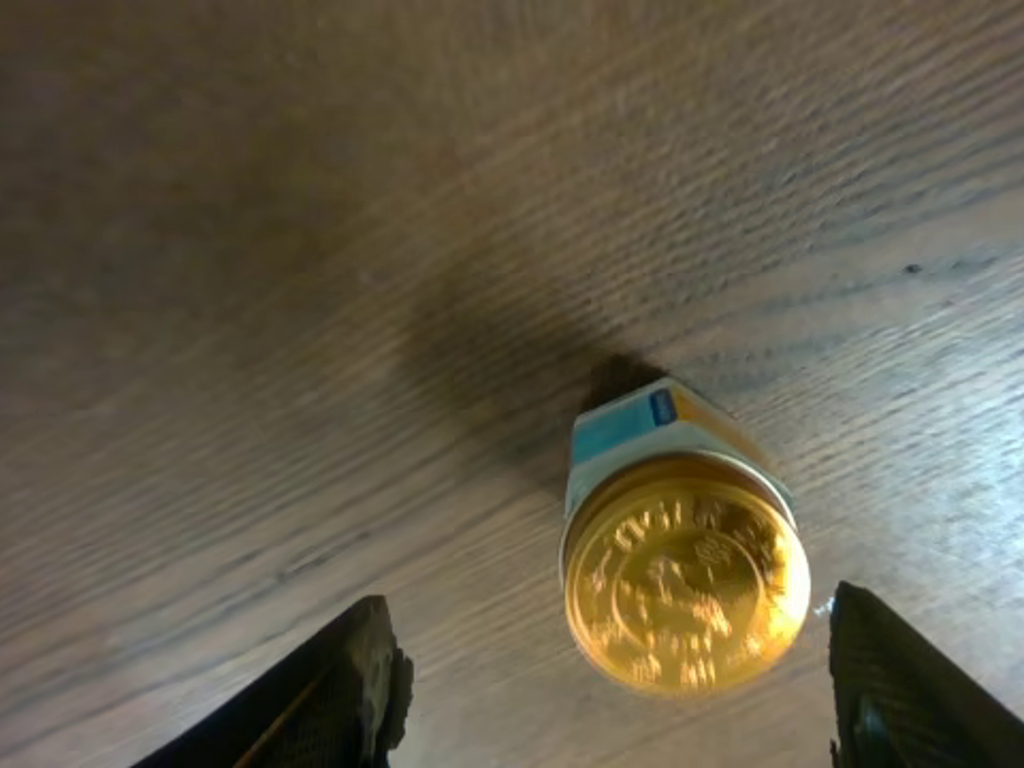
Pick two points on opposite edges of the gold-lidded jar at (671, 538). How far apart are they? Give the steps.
True span ≈ 5.7 cm
Edges: (628, 398), (718, 690)
Span in pixels = sqrt((718 - 628)^2 + (690 - 398)^2) = 306 px
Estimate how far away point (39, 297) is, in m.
0.15
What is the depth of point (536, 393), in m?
0.15
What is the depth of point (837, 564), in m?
0.16
